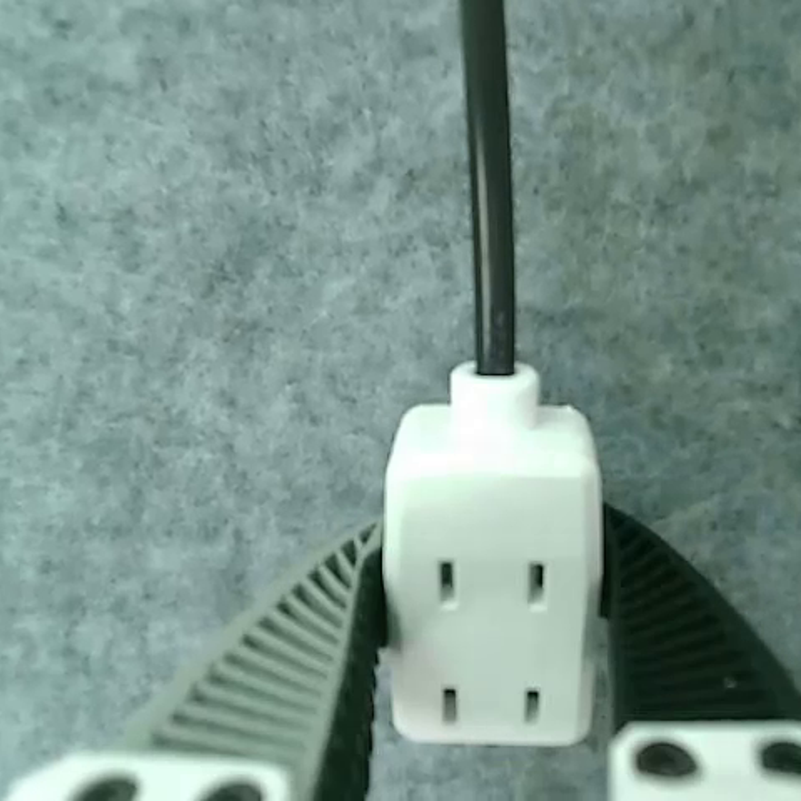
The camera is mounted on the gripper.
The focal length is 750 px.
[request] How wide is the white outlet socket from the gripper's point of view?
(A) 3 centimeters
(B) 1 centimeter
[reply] (A) 3 centimeters
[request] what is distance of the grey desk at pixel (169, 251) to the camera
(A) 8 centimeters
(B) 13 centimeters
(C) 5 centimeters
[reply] (B) 13 centimeters
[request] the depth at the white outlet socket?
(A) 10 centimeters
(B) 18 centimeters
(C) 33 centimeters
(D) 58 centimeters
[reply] (A) 10 centimeters
